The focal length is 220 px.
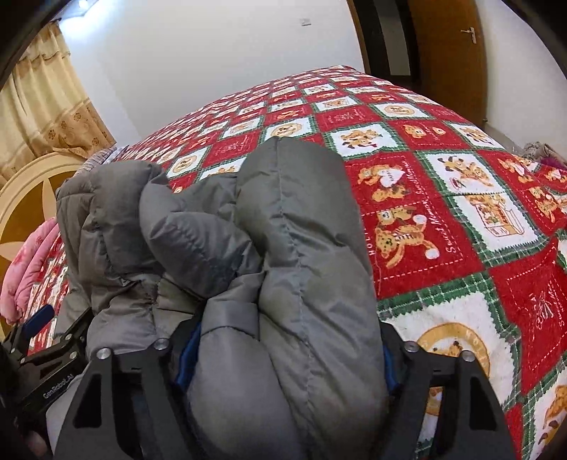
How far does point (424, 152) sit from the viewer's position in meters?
0.19

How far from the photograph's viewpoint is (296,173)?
10.8 centimetres

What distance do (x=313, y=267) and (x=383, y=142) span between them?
0.697 feet

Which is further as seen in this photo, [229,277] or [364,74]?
[364,74]

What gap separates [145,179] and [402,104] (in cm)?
40.8

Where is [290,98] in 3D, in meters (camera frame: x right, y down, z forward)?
(0.013, -0.378, 0.479)

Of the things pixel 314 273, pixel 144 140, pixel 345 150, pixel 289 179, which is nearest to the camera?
pixel 314 273

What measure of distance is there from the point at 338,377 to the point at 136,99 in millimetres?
2736

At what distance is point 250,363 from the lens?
0.07m

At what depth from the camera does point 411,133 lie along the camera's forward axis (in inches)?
8.69

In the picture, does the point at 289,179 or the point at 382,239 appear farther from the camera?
the point at 382,239

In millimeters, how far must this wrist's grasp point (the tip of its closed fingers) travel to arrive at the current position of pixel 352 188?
116

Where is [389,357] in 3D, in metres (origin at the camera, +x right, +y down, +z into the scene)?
(0.038, 0.042, 0.066)

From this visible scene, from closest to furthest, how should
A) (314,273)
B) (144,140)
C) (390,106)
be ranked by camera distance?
(314,273)
(390,106)
(144,140)

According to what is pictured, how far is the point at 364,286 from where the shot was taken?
0.09 m

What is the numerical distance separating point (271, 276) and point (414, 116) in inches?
13.27

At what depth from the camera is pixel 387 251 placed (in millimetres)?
134

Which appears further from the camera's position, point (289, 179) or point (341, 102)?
point (341, 102)

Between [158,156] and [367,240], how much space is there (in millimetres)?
583

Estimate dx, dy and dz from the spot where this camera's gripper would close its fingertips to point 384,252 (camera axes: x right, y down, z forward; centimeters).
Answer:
(6.4, -3.1, 0.5)

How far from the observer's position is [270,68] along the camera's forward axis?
5.067 feet

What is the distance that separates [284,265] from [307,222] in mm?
22

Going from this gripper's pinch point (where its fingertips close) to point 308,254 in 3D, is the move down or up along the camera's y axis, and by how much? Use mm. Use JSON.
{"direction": "up", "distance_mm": 32}

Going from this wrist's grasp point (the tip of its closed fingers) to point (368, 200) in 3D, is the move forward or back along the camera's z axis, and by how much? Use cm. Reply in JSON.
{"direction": "forward", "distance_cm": 3.8}

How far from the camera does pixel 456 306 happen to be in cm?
9.4

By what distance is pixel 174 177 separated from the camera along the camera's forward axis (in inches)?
13.29

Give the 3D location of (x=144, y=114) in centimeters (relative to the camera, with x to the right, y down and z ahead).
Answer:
(-156.2, -142.6, 171.0)
